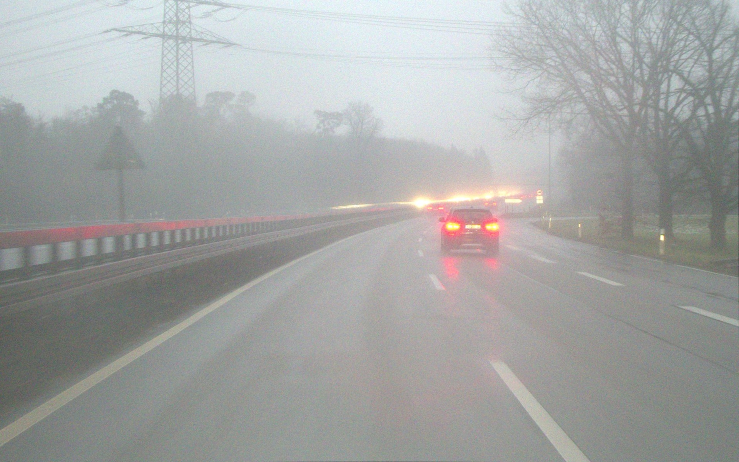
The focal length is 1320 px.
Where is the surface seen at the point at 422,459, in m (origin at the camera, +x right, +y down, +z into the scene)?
(0.35, 1.44, 8.17)

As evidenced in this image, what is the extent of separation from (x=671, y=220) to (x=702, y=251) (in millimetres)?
1540

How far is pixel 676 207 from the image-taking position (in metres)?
47.4

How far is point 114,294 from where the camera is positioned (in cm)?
1919

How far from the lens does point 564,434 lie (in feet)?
30.1

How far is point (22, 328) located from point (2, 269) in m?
1.81

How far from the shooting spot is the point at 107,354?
13.5 meters

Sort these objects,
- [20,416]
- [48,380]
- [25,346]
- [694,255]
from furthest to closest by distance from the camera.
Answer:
1. [694,255]
2. [25,346]
3. [48,380]
4. [20,416]

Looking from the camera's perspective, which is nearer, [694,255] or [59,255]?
[59,255]

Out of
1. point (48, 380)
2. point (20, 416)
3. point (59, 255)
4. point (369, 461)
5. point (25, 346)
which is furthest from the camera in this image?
point (59, 255)

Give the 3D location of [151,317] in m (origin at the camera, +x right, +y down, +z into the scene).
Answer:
(-2.79, 1.18, 17.14)

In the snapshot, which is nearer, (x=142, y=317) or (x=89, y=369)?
(x=89, y=369)

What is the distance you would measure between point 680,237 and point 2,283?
36705mm

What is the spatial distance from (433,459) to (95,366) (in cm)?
518

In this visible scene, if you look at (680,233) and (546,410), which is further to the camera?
(680,233)

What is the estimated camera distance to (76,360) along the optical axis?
13.0 meters

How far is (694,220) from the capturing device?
47.2 meters

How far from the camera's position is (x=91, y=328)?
15247 millimetres

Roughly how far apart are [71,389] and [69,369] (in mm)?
1150

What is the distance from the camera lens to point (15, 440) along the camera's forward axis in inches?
338

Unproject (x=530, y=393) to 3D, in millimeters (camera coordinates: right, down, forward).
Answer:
(1380, 1398, 11124)

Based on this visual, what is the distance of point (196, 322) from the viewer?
17.5m

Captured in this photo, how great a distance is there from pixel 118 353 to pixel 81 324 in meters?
2.62
